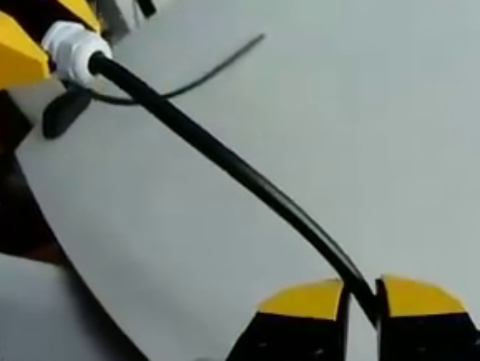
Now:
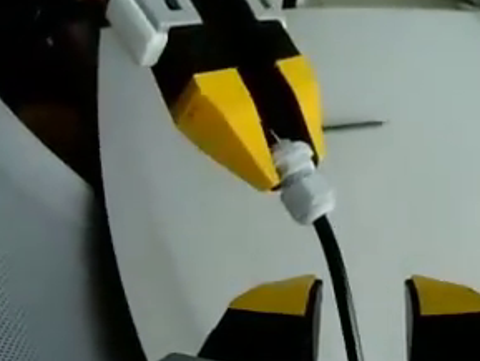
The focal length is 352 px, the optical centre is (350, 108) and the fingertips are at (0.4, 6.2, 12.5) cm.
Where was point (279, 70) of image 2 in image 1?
out of view
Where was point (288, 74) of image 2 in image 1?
out of view
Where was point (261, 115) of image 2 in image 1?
[22, 24]
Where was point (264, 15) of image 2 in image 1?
out of view
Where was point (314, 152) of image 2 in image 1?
[85, 24]
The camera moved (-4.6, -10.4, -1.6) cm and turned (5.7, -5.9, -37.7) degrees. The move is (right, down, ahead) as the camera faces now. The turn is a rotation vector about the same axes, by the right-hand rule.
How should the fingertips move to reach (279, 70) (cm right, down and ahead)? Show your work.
Match in image 1: out of view, so can't triangulate
Estimated depth ≈ 14.2 cm
Right of the camera = (x - centre x) * depth / focal length = (279 - 350) * 14.2 / 352 = -2.9 cm
Down from the camera = (y - centre y) * depth / focal length = (70 - 108) * 14.2 / 352 = -1.5 cm
Offset = (right, down, depth) - fingertips = (-2.9, -1.5, 14.2) - (0.4, 6.2, 12.5) = (-3.3, -7.7, 1.7) cm
Between the fingers? no
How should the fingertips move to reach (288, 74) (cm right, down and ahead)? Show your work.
Match in image 1: out of view, so can't triangulate
Estimated depth ≈ 14.5 cm
Right of the camera = (x - centre x) * depth / focal length = (288 - 350) * 14.5 / 352 = -2.6 cm
Down from the camera = (y - centre y) * depth / focal length = (74 - 108) * 14.5 / 352 = -1.4 cm
Offset = (right, down, depth) - fingertips = (-2.6, -1.4, 14.5) - (0.4, 6.2, 12.5) = (-3.0, -7.6, 2.0) cm
Between the fingers? no
